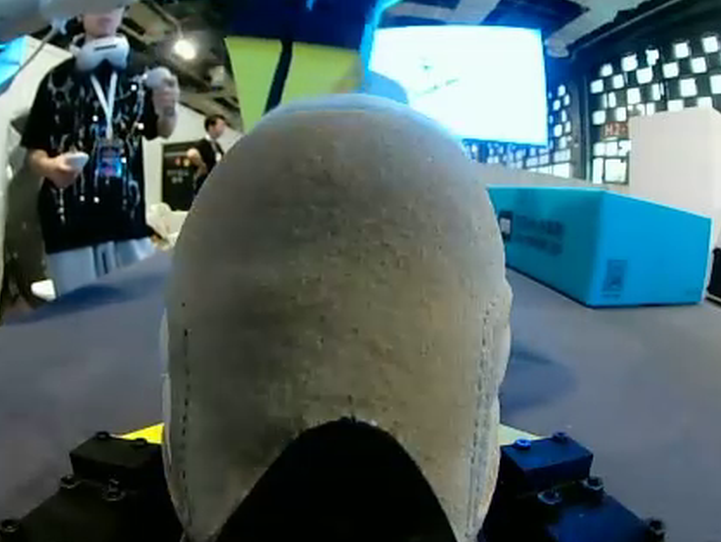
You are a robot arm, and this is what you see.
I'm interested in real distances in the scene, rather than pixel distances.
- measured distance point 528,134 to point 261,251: 6 feet
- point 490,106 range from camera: 5 feet
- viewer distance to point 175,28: 13 feet
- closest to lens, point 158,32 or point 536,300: point 536,300
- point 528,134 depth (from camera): 5 feet
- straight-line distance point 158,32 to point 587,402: 19 feet
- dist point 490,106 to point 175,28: 16 feet
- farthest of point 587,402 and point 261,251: point 587,402
